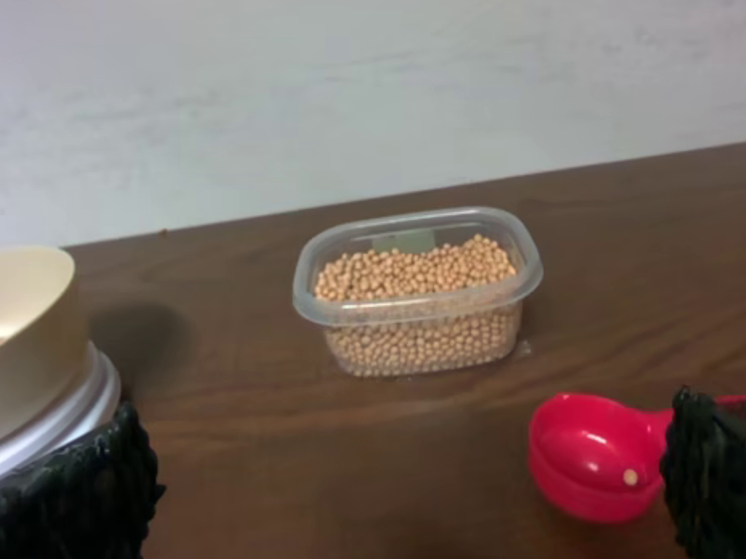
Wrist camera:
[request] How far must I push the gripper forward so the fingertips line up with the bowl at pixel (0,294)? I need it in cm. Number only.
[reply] 26
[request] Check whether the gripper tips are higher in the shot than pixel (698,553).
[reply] yes
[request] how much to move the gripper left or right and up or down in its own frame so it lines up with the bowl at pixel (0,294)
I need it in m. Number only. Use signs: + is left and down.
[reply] (+0.29, +0.10)
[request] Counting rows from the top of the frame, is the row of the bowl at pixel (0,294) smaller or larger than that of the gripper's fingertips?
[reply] smaller
